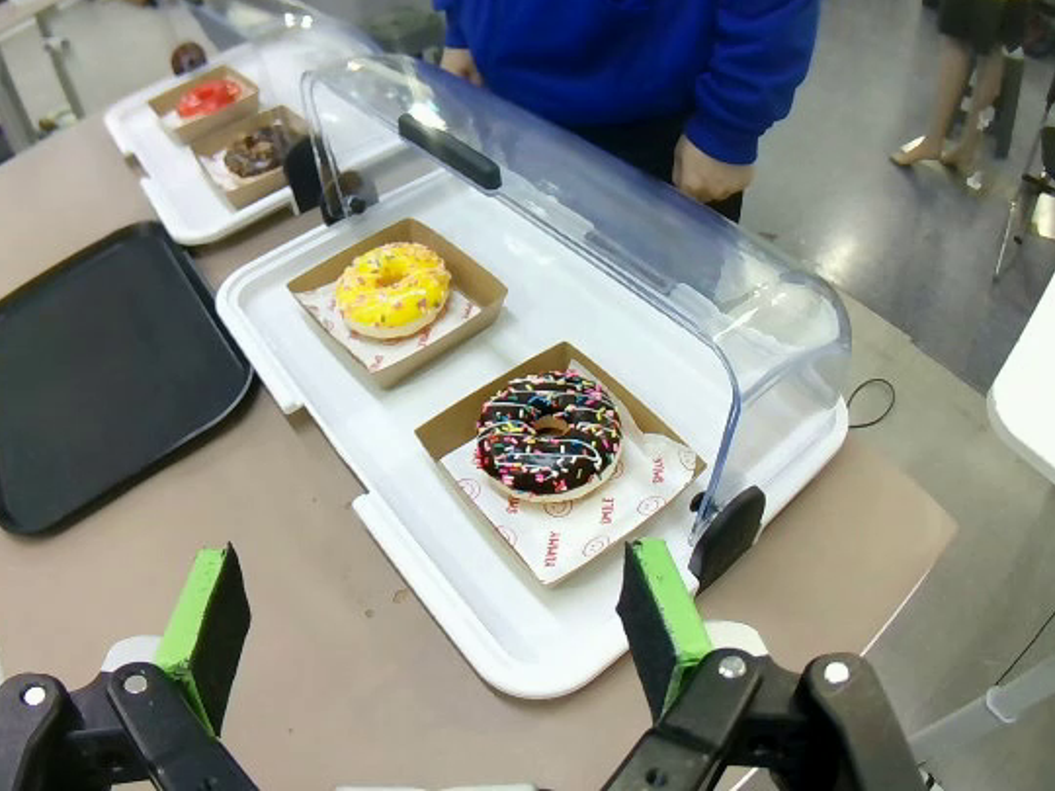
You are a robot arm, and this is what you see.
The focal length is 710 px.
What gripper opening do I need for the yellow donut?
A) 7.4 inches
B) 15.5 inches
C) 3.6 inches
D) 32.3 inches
C

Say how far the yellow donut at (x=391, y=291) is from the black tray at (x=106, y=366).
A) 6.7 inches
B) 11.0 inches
B

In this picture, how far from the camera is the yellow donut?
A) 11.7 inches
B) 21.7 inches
B

